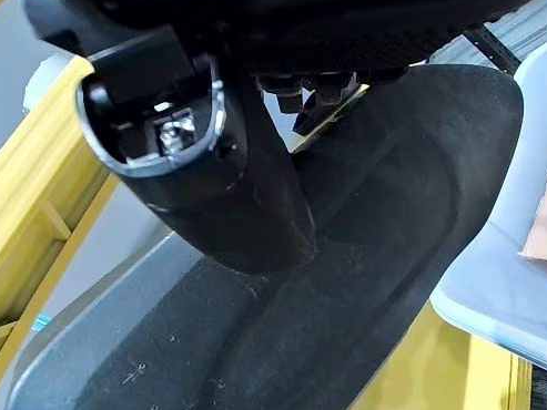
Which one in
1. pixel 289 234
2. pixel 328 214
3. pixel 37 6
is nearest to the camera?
pixel 37 6

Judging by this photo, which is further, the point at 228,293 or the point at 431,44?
the point at 228,293

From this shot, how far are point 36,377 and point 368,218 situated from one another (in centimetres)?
8.9

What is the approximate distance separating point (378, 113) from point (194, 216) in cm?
8.0

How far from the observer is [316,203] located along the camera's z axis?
9.8 centimetres

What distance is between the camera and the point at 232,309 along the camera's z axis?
0.084 meters

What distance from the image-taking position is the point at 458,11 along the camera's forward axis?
0.046m

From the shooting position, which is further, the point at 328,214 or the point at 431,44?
the point at 328,214

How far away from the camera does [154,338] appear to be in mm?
81

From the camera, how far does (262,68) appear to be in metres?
0.059

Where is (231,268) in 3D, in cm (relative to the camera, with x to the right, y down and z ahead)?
(-0.9, 1.3, 7.3)

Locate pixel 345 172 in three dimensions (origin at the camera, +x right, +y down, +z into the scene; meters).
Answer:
(0.023, -0.010, 0.103)

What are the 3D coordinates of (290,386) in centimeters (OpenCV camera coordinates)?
(0.5, 4.7, 9.0)

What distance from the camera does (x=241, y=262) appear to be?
70 millimetres

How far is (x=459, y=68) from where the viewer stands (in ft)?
0.432

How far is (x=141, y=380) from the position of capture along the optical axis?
0.081 m

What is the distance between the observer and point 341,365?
94 millimetres

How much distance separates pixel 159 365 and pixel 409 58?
85mm

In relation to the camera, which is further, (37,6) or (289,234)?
(289,234)

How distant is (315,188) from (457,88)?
8.2 centimetres

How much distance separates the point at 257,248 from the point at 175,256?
25 millimetres

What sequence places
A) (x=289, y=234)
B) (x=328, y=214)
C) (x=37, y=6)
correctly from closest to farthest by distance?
(x=37, y=6), (x=289, y=234), (x=328, y=214)

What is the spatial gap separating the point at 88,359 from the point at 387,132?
10.4cm
